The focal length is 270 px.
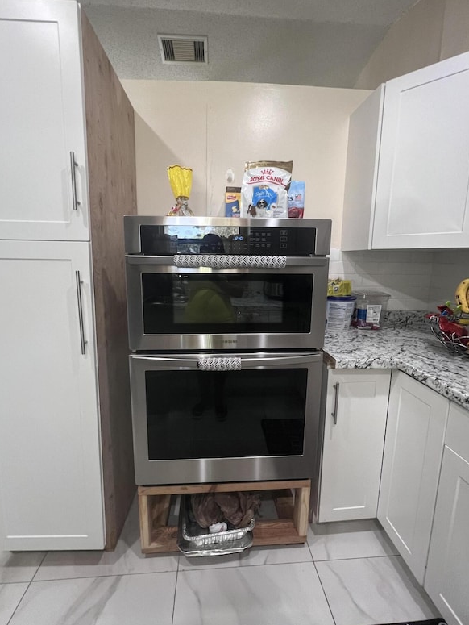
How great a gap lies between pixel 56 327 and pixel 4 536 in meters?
0.89

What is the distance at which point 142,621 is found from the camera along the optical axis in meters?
0.98

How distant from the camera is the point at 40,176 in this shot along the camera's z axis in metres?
0.89

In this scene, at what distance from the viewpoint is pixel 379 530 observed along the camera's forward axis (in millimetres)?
1357

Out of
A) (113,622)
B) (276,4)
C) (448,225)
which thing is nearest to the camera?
(113,622)

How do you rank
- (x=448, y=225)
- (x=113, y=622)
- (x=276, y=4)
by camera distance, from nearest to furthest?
(x=113, y=622), (x=448, y=225), (x=276, y=4)

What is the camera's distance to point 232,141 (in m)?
1.50

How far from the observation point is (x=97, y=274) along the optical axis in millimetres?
1001

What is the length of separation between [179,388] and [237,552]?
29.1 inches

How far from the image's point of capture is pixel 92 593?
41.8 inches

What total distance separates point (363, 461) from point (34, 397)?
1361 millimetres

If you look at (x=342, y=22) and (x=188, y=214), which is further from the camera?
(x=342, y=22)

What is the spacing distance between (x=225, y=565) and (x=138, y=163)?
6.50ft

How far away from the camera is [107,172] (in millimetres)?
1082

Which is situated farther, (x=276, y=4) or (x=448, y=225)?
(x=276, y=4)

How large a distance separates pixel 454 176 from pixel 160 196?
4.60 feet

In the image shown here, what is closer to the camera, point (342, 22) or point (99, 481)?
point (99, 481)

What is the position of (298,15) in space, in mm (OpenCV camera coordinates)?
(383, -1791, 1598)

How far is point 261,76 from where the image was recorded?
2.14m

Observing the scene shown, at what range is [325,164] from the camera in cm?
158

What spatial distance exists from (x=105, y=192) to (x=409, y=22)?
1975 millimetres

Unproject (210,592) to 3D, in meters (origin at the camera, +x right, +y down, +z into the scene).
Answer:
(-0.09, 1.06, 1.08)

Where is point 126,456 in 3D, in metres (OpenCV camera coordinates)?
(-0.54, 0.71, 1.37)
